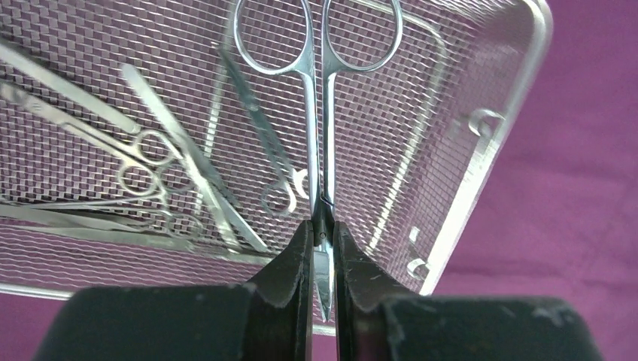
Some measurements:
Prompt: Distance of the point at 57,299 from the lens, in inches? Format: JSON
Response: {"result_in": 1.3}

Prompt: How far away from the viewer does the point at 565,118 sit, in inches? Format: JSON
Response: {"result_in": 10.9}

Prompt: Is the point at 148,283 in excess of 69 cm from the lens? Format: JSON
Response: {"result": false}

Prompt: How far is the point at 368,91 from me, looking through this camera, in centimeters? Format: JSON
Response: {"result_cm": 24.6}

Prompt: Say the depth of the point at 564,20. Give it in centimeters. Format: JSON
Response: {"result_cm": 24.4}

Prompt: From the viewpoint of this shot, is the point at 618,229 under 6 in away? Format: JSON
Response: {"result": false}

